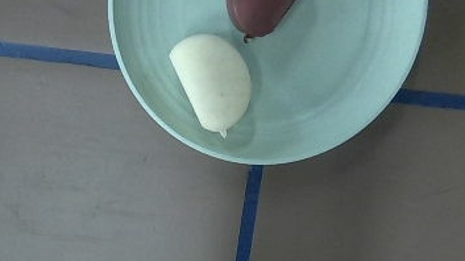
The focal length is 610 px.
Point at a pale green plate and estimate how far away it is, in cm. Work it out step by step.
Pixel: (333, 63)
Endpoints: (109, 27), (423, 27)
Size in the image = 423 - 109 = 314 px
True size ≈ 19.6 cm
Distance from the camera = focal length · true size / size in the image = 610 · 19.6 / 314 = 38.1 cm
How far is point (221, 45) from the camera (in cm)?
37.8
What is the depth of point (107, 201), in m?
0.441
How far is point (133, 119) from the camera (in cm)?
42.7
